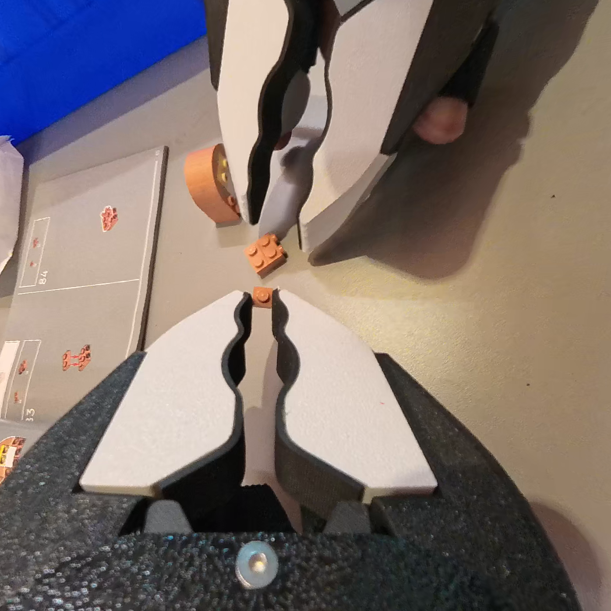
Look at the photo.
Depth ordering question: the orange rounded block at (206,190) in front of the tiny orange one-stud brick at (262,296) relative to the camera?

No.

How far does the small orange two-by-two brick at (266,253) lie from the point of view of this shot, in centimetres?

17.8 cm.

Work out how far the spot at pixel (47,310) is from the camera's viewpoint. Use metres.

0.219 m.

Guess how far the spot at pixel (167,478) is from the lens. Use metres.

0.059 m.

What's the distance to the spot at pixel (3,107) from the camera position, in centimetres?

25.6 cm.

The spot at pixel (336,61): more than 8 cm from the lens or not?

Yes.

